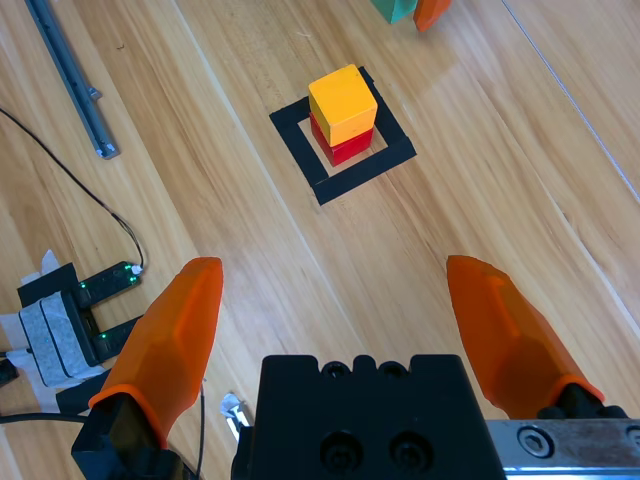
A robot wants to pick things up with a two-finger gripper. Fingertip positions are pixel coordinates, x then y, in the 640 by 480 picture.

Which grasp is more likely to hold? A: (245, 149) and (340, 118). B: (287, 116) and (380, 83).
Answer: B

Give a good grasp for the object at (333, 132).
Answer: [[300, 132], [380, 94]]

